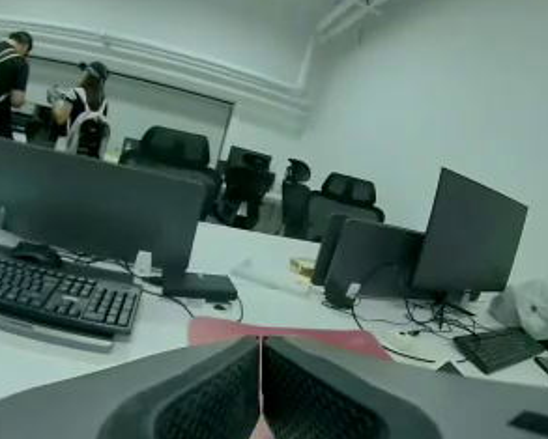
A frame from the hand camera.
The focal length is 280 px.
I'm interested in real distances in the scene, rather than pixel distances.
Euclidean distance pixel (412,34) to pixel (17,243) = 2.8 metres.
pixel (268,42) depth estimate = 3.0 metres.
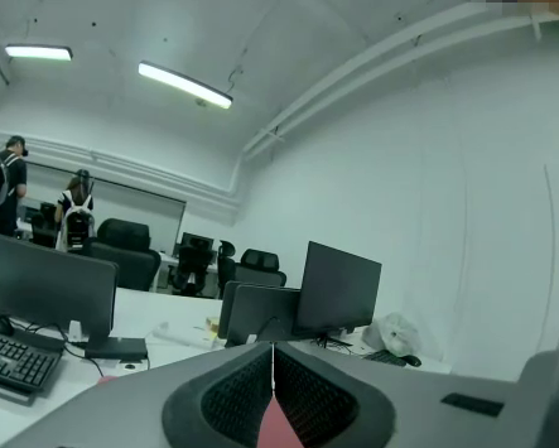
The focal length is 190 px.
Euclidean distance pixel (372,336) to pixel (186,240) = 2.7 metres.
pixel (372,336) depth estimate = 0.9 metres.
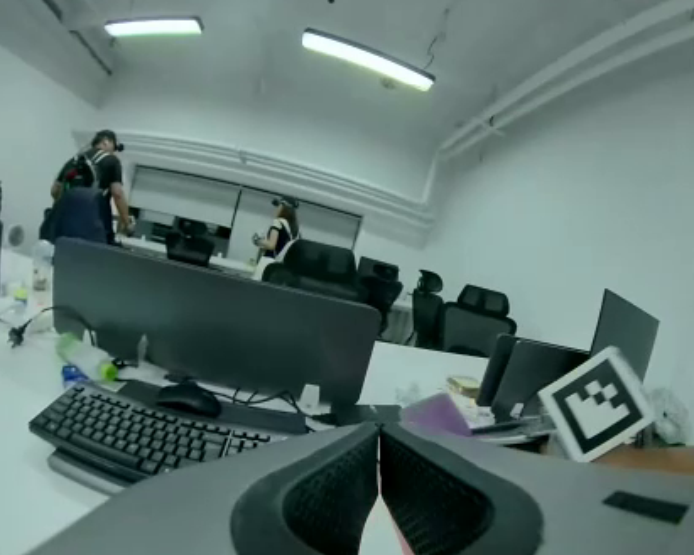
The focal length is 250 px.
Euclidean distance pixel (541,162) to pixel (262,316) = 2.5 metres.
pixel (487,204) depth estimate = 2.4 metres.
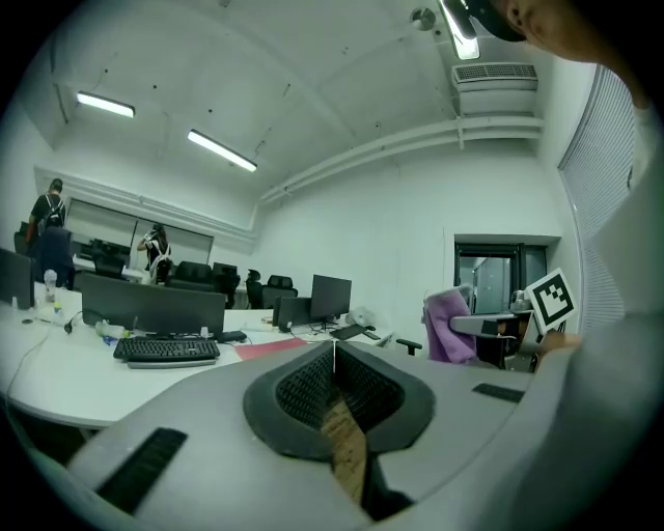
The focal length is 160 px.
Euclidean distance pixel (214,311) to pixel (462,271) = 2.2 metres.
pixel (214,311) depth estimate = 0.8 metres.
